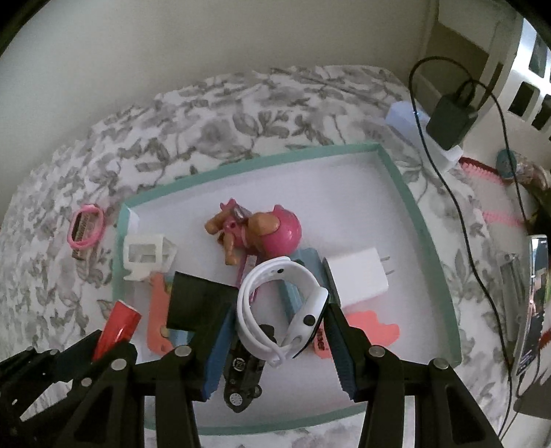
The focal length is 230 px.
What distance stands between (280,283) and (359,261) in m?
0.065

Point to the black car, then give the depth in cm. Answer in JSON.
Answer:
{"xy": [244, 371], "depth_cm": 13.0}

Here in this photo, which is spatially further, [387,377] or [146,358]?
[146,358]

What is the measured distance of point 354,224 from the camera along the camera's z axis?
8.12 inches

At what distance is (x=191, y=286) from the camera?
149mm

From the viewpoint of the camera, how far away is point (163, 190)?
219 mm

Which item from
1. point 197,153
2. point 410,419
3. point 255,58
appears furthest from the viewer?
point 255,58

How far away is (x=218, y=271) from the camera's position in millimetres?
197

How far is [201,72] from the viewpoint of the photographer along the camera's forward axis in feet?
1.282

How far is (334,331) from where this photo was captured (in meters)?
0.093

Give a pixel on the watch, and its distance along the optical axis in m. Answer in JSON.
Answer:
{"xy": [284, 312], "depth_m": 0.175}

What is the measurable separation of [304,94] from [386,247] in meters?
0.263

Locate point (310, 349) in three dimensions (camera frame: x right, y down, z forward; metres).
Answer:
(0.029, 0.100, 0.159)

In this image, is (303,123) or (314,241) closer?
(314,241)

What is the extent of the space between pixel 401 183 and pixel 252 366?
209 millimetres

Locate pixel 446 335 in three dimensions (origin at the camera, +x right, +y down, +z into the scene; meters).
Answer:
(0.154, 0.094, 0.140)

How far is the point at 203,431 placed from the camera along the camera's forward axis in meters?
0.115

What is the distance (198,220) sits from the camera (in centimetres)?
22.3

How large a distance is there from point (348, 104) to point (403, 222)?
0.204 metres
